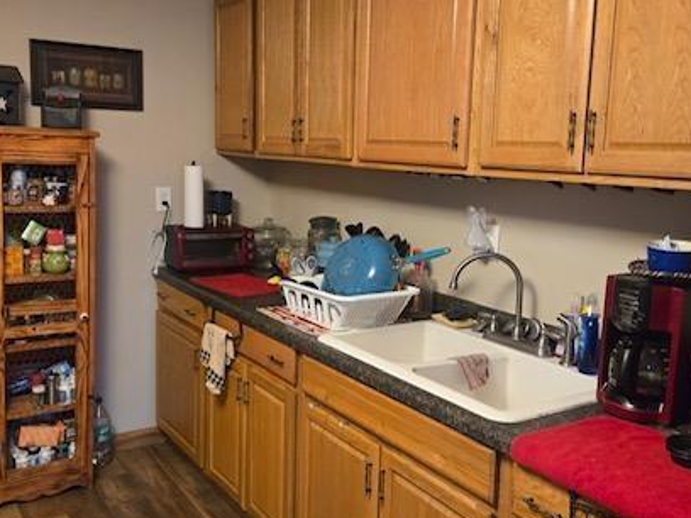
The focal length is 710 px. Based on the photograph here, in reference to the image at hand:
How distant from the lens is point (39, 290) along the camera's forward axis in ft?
10.0

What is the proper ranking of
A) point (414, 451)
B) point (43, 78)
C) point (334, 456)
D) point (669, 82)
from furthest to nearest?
point (43, 78) > point (334, 456) > point (414, 451) > point (669, 82)

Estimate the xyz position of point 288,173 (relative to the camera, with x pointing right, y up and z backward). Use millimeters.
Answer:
(-297, 448, -3687)

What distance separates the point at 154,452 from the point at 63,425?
1.86 ft

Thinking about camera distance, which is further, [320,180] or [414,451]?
[320,180]

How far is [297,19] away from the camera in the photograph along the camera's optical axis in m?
2.83

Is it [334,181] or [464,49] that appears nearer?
[464,49]

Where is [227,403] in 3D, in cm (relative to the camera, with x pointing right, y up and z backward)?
(-47, -58, -283)

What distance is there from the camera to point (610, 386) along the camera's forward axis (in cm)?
171

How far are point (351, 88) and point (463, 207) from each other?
1.98 feet

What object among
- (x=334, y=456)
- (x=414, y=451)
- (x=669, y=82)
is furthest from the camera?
(x=334, y=456)

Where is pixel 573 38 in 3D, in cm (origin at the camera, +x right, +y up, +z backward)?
(57, 55, -175)

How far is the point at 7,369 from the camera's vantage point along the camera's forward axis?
3063 mm

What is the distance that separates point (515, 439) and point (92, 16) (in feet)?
8.94

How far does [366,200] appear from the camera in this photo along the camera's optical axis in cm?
314

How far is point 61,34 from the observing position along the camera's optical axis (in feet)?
10.4

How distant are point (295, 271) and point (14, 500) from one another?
151 cm

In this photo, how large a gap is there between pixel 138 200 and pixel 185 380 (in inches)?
35.9

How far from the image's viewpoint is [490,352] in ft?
7.34

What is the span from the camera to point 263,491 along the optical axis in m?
2.62

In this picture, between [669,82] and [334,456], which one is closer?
[669,82]

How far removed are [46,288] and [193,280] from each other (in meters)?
0.63

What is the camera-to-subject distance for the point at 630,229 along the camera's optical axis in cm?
205
